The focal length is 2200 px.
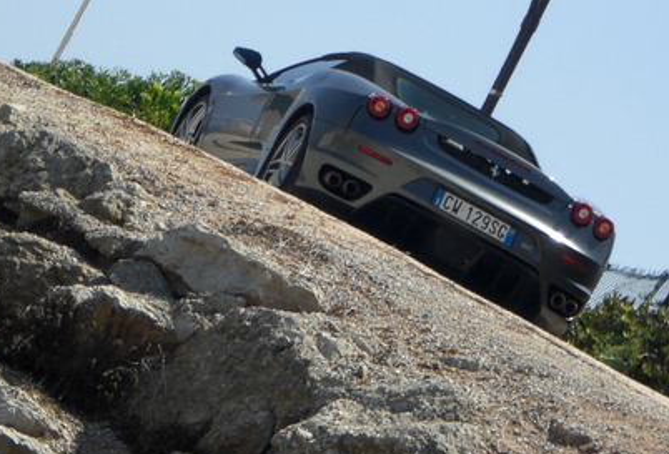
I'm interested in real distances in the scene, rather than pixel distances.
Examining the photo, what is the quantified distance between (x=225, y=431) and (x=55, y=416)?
65cm

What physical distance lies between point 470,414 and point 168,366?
4.79 feet

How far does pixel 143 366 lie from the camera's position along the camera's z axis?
8.68m

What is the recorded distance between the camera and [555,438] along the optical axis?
781 cm

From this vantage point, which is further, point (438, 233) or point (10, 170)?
point (438, 233)

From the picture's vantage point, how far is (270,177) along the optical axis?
561 inches

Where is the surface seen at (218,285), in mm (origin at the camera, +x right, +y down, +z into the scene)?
(-495, 249, 9422)

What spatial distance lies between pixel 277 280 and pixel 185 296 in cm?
40

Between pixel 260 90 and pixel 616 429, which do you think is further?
pixel 260 90

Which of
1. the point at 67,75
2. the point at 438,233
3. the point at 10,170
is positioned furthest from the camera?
the point at 67,75

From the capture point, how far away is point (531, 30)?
26850 millimetres

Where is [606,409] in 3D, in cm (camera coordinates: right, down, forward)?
(106, 71, 856)

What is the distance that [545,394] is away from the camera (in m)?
8.50

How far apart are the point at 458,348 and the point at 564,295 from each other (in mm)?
4471

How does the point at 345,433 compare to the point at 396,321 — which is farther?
the point at 396,321

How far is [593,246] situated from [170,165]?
3.04 meters

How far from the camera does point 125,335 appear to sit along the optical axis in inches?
347

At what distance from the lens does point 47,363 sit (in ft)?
28.0

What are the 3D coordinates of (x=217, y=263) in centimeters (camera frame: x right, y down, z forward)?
(-51, 16, 959)

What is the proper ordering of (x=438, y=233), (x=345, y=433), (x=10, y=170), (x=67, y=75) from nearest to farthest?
(x=345, y=433), (x=10, y=170), (x=438, y=233), (x=67, y=75)

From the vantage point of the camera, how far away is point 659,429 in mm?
8439

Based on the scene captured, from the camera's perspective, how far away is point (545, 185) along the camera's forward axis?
1375cm

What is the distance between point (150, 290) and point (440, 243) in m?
4.26
